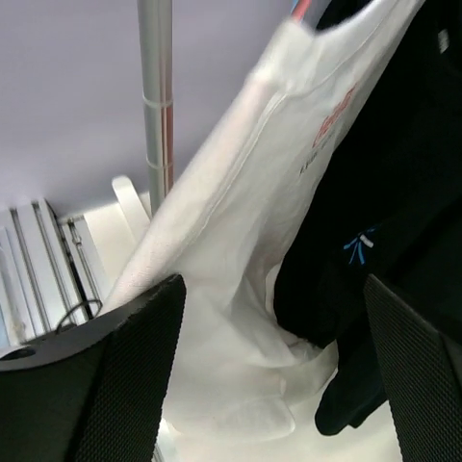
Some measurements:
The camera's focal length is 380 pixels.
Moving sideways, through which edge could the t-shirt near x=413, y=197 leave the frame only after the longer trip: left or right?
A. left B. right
A
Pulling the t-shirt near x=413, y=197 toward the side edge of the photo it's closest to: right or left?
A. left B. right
B
